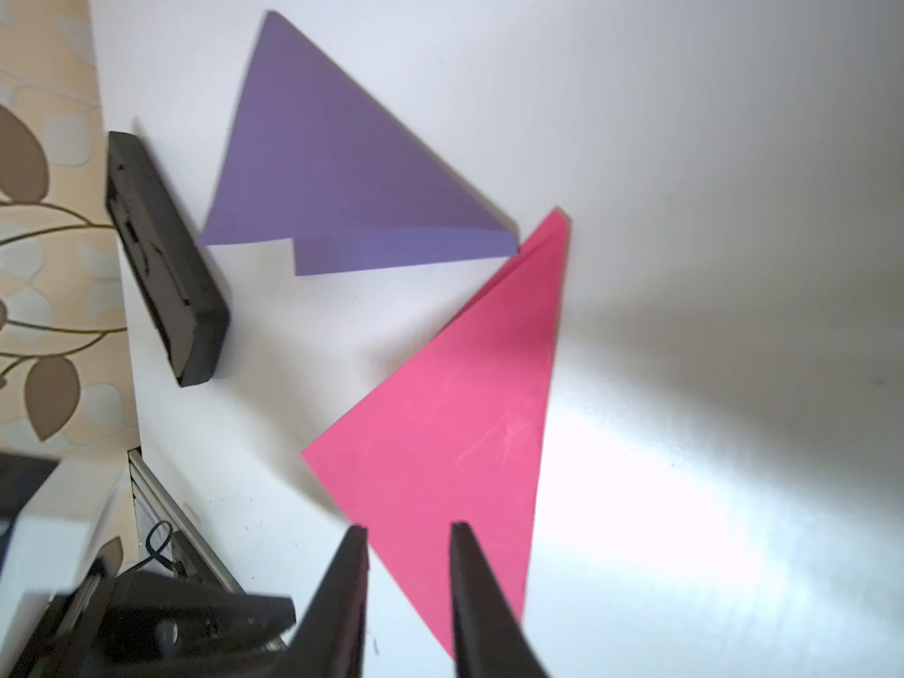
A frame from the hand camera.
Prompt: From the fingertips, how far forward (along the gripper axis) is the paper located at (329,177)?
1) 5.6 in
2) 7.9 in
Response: 1

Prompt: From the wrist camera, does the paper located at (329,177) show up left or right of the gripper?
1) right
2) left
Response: 2

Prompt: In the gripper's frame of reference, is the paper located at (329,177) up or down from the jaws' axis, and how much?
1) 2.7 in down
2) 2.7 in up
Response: 2

